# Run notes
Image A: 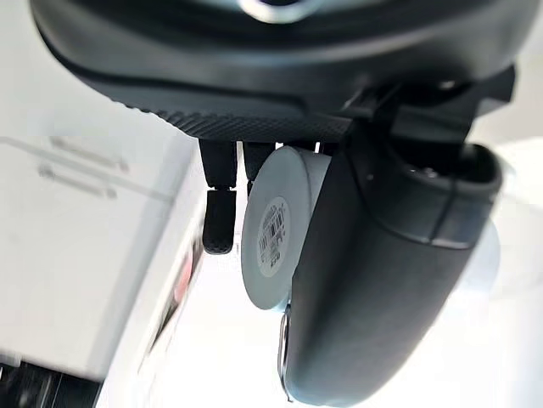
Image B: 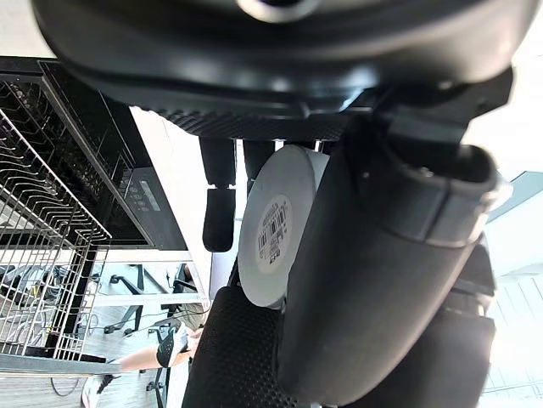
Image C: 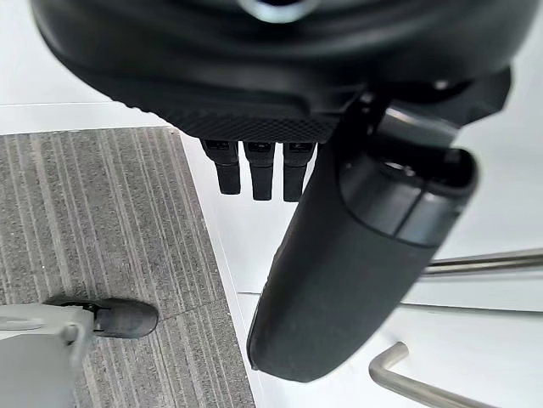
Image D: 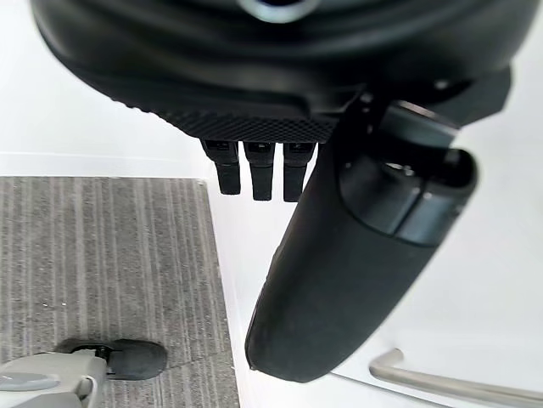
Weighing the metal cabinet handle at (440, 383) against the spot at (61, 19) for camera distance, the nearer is the spot at (61, 19).
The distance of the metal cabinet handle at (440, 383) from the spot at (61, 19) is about 205 millimetres.
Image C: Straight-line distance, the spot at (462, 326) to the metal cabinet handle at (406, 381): 45 millimetres.
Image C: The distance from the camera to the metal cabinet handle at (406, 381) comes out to 145 millimetres.
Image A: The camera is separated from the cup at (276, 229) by 101 millimetres.
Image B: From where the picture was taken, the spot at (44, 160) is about 475 millimetres away.
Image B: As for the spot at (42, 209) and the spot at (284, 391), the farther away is the spot at (42, 209).
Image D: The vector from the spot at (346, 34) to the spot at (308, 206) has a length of 29 millimetres.
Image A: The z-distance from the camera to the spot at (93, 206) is 481 millimetres.
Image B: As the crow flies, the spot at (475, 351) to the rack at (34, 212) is 823 millimetres.
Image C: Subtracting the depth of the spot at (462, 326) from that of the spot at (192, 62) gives -89 millimetres.
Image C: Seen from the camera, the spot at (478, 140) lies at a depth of 109 millimetres.
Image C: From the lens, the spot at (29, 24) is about 305 millimetres away.
